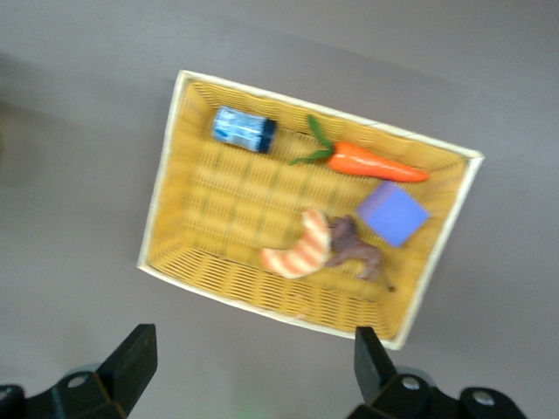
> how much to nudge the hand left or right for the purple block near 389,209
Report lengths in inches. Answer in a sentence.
The off-center distance of the purple block near 389,209 from the gripper centerline is 6.0 in right.
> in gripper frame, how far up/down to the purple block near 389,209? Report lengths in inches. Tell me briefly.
Move 1.1 in up.
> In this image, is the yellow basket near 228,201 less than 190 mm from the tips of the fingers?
no
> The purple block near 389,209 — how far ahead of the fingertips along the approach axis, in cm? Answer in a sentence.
The approach depth from the fingertips to the purple block near 389,209 is about 27.9 cm.
